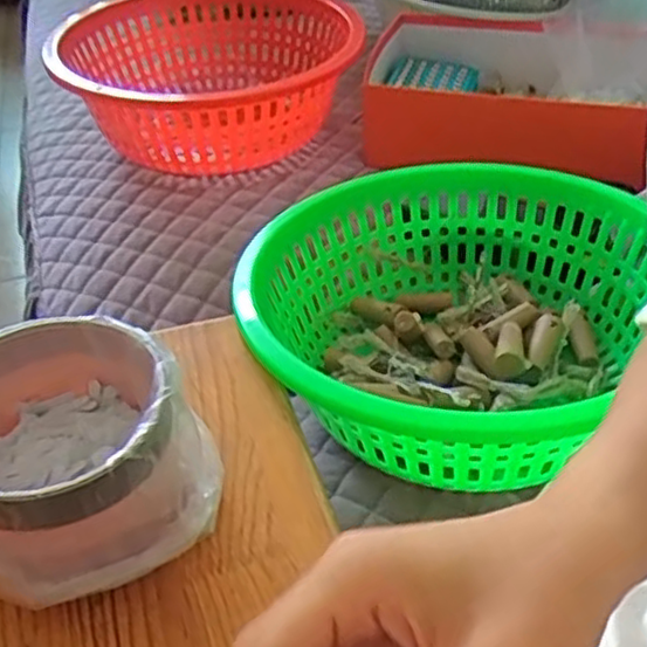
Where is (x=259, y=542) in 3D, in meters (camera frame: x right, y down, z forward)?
(-0.033, 0.114, 0.418)

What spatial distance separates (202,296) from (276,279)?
0.115m

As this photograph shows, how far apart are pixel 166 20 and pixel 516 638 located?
0.882 meters

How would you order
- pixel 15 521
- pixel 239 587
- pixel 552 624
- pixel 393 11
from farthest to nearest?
pixel 393 11
pixel 239 587
pixel 15 521
pixel 552 624

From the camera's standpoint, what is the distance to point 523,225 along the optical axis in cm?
68.0

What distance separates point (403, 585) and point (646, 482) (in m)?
0.097

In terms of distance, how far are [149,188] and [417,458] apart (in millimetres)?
440

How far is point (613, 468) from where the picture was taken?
25.7cm

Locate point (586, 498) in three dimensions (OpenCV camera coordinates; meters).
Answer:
(0.079, 0.053, 0.240)

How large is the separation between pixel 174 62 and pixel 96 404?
0.598 metres

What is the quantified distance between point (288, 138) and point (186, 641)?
54.0 cm

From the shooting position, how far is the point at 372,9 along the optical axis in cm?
108.5

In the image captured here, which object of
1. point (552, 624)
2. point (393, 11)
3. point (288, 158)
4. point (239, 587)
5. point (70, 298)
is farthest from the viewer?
point (393, 11)

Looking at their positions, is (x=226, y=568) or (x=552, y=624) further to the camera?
(x=226, y=568)

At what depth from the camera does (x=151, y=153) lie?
812 mm

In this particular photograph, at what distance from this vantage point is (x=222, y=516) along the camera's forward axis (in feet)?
1.411

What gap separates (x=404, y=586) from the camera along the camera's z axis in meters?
0.208

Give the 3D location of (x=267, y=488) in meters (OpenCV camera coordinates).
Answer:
(-0.031, 0.092, 0.447)

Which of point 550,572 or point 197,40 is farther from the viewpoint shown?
point 197,40

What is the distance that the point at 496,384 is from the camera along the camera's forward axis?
576mm

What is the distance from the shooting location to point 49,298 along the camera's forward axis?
737 millimetres

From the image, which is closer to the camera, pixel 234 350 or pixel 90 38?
pixel 234 350

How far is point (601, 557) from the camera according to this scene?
22.5cm
